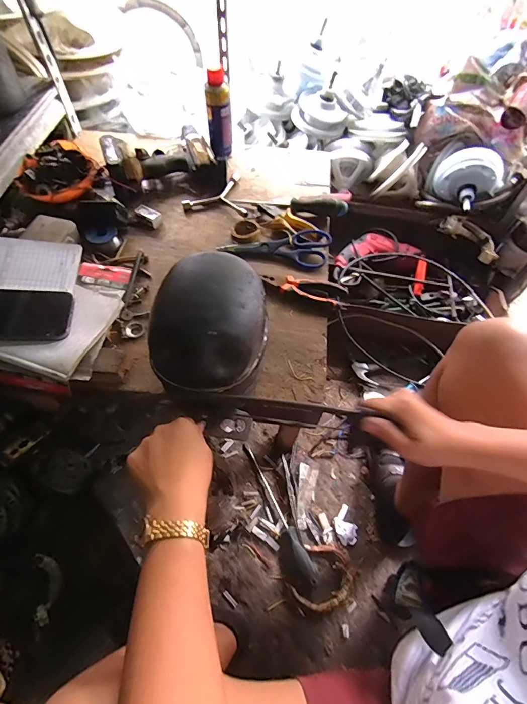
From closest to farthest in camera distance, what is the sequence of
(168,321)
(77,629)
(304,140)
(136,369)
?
(168,321) → (136,369) → (77,629) → (304,140)

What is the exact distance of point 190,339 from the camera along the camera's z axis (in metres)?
0.391

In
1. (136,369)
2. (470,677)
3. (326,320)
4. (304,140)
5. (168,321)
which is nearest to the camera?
(470,677)

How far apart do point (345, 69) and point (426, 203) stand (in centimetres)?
39.7

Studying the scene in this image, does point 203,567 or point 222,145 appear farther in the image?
point 222,145

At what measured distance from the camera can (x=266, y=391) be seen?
54.2cm

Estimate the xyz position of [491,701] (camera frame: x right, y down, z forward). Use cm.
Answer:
(13.7, 21.0, 21.6)

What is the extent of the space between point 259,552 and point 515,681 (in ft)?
1.826

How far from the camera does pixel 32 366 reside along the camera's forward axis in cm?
48.8

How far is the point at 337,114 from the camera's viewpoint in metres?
0.935

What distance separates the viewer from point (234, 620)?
0.649m

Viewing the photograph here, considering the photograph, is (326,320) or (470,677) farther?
(326,320)

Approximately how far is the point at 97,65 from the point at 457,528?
1221 millimetres

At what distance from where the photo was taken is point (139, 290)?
24.34 inches

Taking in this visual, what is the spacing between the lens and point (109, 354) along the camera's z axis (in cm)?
52.0

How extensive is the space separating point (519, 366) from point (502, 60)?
0.808 metres

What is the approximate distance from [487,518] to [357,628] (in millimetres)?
391

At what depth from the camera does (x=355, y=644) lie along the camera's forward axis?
0.646 m

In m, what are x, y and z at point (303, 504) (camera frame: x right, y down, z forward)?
(0.084, 0.321, 0.755)

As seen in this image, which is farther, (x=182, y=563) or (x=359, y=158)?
(x=359, y=158)

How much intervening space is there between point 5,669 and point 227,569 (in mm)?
372

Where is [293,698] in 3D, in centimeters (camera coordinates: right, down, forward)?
(2.9, 33.5, 34.7)

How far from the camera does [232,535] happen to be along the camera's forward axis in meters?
0.726
